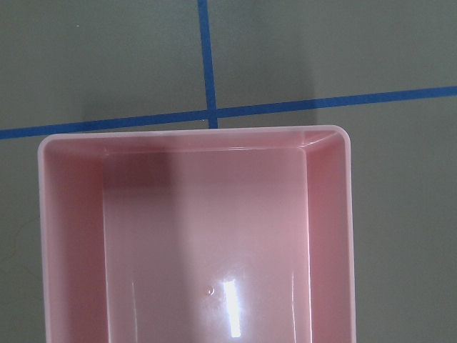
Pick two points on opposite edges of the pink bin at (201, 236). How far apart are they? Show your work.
Physical span ≈ 24.3 cm
Edges: (42, 244), (352, 233)
Span in the image = √((352 - 42)² + (244 - 233)²) = 310 px
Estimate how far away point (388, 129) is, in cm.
35.4
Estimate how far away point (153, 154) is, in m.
0.355
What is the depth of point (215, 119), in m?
0.357
